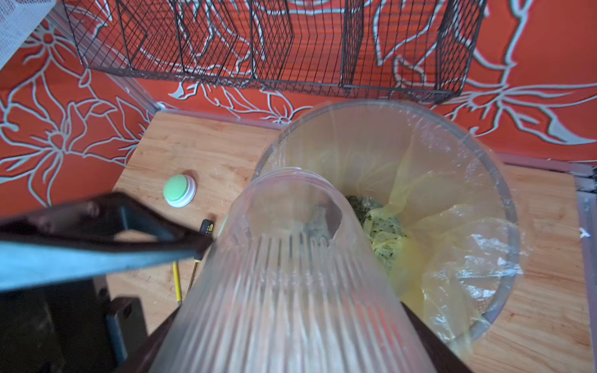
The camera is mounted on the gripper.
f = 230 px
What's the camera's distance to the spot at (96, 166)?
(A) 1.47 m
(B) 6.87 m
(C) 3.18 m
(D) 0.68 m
D
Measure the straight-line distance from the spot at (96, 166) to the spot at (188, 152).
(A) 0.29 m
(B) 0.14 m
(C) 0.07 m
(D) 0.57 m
A
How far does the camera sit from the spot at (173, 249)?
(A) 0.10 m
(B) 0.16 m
A
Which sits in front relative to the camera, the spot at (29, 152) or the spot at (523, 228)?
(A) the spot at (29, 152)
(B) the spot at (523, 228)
B
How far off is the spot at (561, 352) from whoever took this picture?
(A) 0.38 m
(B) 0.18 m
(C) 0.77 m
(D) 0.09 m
A
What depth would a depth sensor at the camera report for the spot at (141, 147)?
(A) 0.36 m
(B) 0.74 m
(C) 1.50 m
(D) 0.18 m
B
